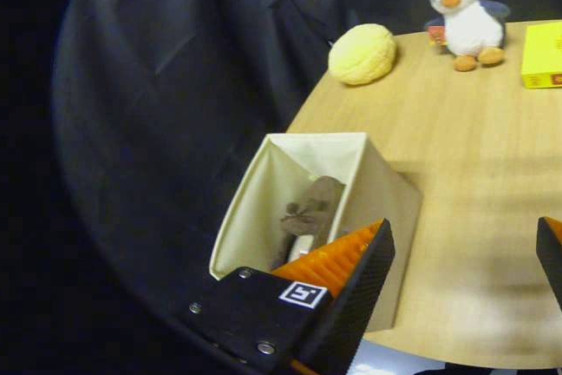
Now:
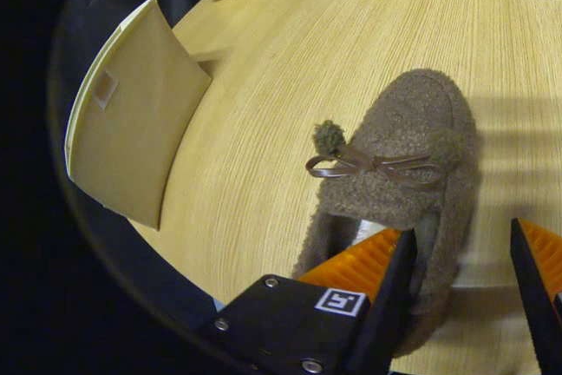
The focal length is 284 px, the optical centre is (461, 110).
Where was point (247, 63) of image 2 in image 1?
[462, 178]
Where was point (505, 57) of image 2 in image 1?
out of view
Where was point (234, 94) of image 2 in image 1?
[465, 210]
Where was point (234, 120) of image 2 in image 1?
[480, 236]
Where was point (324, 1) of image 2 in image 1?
[511, 110]
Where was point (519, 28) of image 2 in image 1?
out of view
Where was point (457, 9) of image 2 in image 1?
out of view
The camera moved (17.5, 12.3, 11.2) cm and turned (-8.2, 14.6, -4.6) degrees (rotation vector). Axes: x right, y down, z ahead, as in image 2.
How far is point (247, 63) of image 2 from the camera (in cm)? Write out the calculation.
In image 1: (462, 178)
Lens distortion: too large to triangulate
Depth ≈ 29.7 cm
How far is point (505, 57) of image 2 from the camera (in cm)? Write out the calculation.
In image 1: out of view, so can't triangulate
Depth ≈ 28.1 cm
